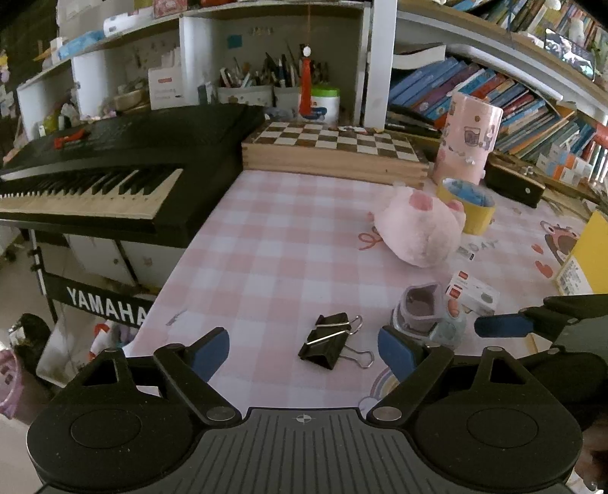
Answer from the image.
Relative to the black binder clip located at 329,340, the wooden chessboard located at 334,148 is further back by 19cm.
From the lens, the pink cylinder located at 469,141 is about 35cm away.
In this image, the depth of the point at 125,80 is roughly 68cm.
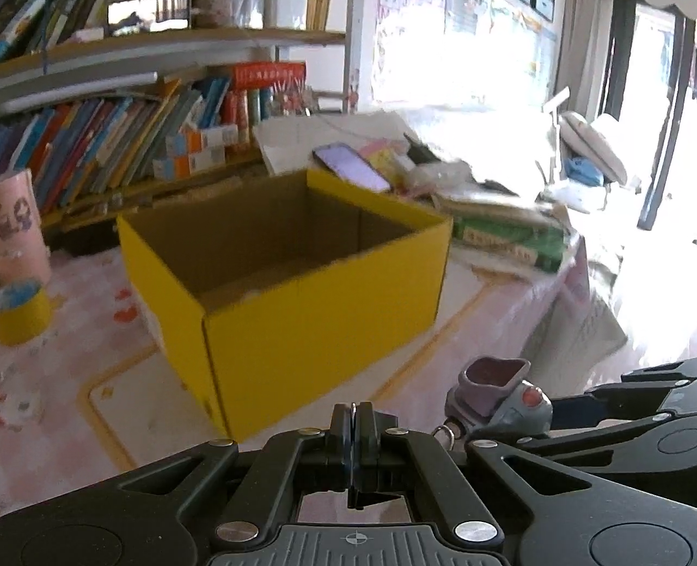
Relative to the yellow tape roll located at 19,312, the bookshelf located at 112,130 is further back by 29cm.
From the lens, the small card located at 17,405 is about 26cm away.
In this image, the depth of the tall pink tube located at 14,228 is roughly 38cm.
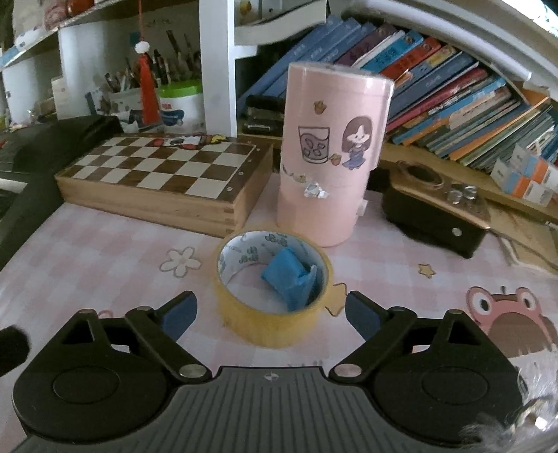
From the lens, the point at 70,316 is about 17cm away.
In this image, the depth of the pink cylinder located at 332,152 is roughly 19cm.
